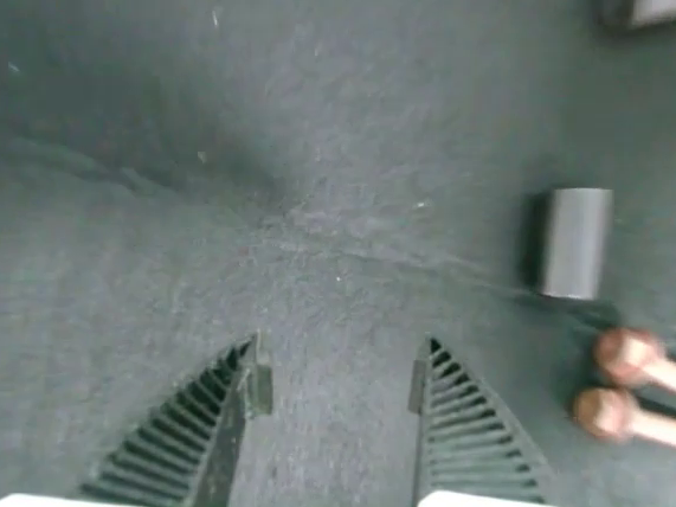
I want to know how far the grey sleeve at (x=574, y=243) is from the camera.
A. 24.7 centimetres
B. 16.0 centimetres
B
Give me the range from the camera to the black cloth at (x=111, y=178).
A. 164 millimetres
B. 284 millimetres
A
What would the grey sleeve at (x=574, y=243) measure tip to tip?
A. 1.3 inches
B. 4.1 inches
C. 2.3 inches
A
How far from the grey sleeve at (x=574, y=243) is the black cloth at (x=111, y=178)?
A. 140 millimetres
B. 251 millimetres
A
